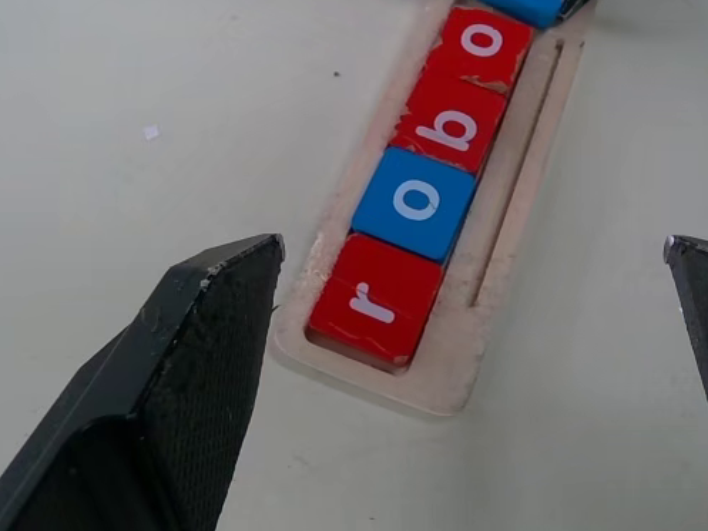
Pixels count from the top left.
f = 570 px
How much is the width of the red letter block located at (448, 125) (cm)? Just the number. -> 3.1
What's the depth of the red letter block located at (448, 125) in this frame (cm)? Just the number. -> 18.5
